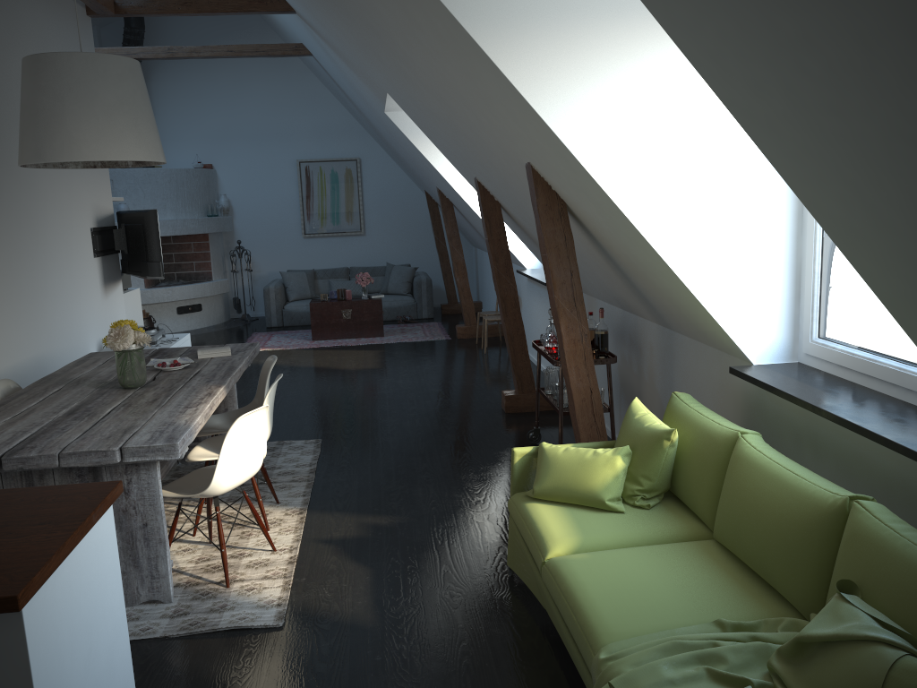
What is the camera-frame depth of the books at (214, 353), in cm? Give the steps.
Opposite edges: (197, 353), (231, 350)
Real size across the view ≈ 21.8 cm
Size in the image = √((231 - 197)² + (353 - 350)²) = 34 px
Focal length ≈ 790 px
Depth = focal length · real size / size in the image = 790 · 21.8 / 34 = 506.5 cm
